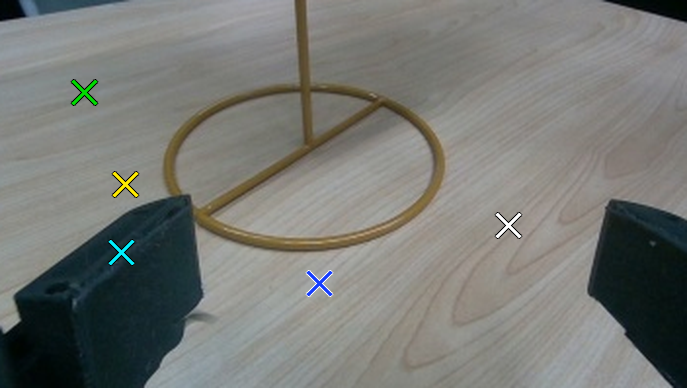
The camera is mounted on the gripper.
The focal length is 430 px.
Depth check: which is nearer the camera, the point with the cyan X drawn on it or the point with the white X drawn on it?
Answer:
the point with the cyan X drawn on it
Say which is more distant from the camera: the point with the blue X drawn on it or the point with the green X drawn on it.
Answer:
the point with the green X drawn on it
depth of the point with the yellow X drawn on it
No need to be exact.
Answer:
about 9 in
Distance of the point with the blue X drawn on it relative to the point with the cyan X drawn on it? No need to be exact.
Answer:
about 5 in
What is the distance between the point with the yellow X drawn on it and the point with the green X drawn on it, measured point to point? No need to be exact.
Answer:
about 5 in
